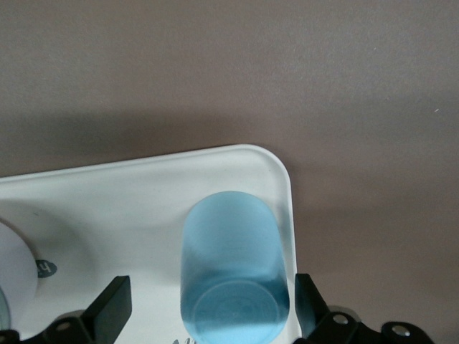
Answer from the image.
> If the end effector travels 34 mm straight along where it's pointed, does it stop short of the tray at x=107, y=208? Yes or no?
yes
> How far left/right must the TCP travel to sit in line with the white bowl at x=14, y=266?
left by 136 mm
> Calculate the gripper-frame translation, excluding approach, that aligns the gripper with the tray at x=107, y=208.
left by 83 mm, up by 34 mm
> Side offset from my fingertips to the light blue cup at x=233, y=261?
right by 11 mm
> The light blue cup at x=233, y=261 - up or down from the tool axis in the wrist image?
up
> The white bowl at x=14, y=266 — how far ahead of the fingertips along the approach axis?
21 mm
